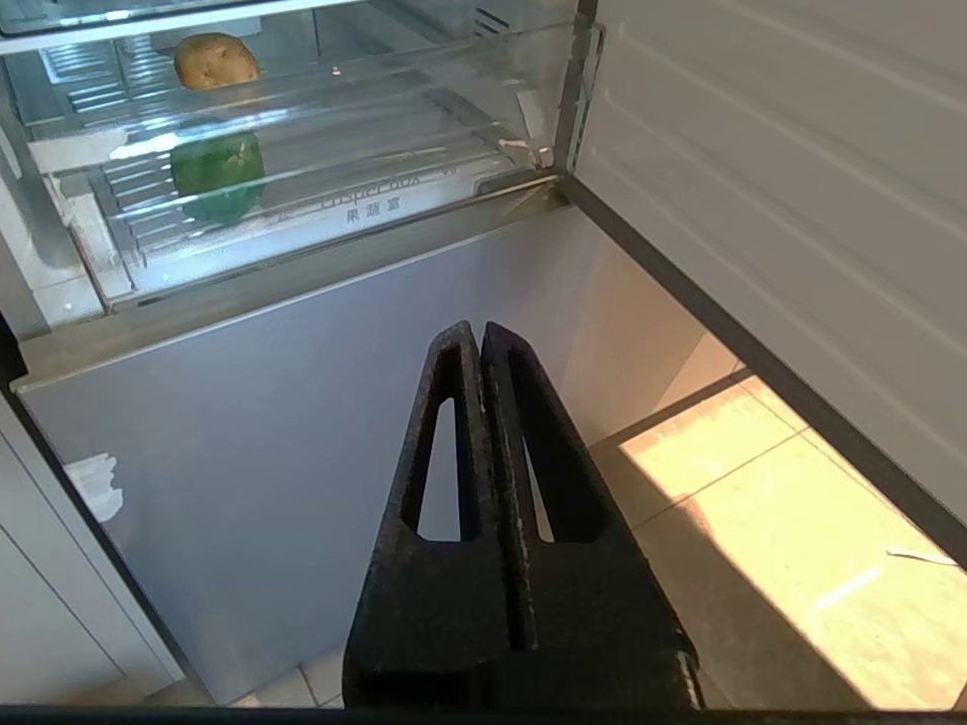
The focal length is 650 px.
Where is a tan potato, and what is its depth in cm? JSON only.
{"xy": [217, 60], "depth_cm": 52.5}
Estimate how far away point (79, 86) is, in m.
0.494
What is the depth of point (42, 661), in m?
0.826
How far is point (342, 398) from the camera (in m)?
0.714
